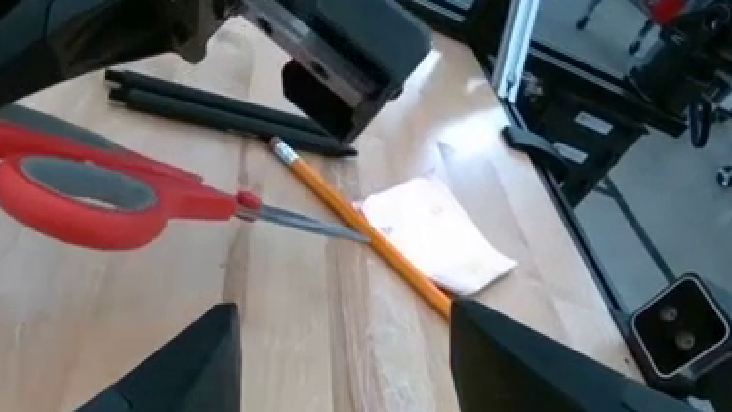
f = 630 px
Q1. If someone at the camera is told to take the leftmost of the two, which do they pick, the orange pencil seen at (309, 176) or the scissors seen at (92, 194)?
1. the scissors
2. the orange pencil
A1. 1. the scissors

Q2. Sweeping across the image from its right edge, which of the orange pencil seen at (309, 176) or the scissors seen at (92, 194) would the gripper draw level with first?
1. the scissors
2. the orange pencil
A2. 2. the orange pencil

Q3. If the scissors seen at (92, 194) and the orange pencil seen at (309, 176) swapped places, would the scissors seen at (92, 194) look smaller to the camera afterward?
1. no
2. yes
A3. 2. yes

